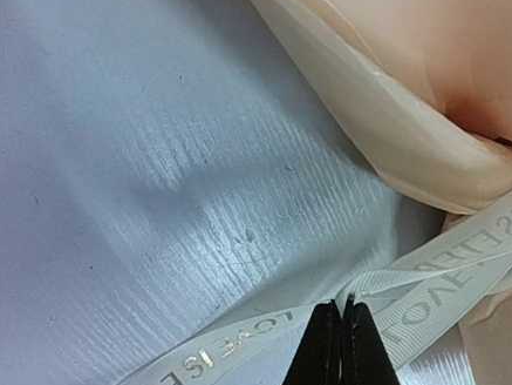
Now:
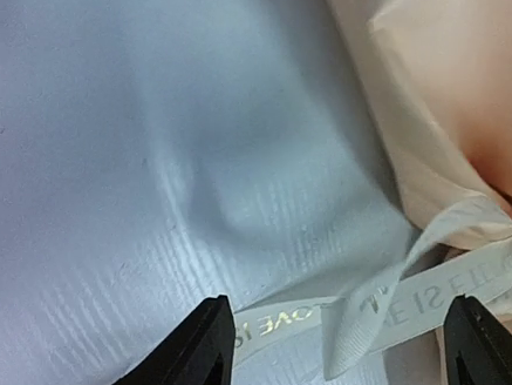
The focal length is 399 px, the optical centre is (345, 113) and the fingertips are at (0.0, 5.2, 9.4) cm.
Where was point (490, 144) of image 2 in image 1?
[469, 88]
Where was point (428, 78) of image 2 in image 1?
[356, 18]
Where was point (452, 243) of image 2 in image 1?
[448, 208]
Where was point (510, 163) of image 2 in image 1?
[502, 104]
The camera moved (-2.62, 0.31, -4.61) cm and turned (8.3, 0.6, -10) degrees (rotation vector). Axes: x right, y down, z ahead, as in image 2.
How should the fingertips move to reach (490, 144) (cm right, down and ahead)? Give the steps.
Match in image 1: (469, 88)
Lens distortion: too large to triangulate
Depth ≈ 16.3 cm
Right of the camera ≈ 6.2 cm
Down from the camera ≈ 1.3 cm
Offset = (right, down, depth) − fingertips = (6.2, 1.3, 16.3) − (0.0, 5.2, 9.4) = (6.2, -3.9, 6.9) cm
Between the fingers? no
